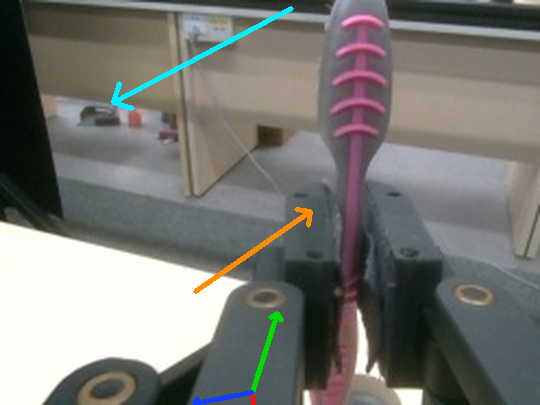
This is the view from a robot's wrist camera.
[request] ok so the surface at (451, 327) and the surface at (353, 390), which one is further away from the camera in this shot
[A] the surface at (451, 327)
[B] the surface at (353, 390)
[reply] [B]
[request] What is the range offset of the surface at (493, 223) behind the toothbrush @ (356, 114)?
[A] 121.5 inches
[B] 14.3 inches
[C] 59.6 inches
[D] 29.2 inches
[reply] [C]
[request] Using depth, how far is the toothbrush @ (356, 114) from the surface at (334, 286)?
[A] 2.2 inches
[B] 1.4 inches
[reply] [B]
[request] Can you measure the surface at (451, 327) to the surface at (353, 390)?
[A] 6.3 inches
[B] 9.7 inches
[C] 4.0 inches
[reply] [B]
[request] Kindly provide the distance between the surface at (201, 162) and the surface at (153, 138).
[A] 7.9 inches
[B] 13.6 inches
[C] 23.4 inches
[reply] [C]
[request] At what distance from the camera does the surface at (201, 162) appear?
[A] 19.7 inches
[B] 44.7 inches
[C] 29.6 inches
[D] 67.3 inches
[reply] [D]
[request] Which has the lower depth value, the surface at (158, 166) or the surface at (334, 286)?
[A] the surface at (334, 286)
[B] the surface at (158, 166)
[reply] [A]
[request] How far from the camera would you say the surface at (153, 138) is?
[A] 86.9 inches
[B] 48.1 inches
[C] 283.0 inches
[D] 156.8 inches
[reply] [A]
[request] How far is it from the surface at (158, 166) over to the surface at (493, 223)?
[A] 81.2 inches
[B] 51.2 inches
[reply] [B]
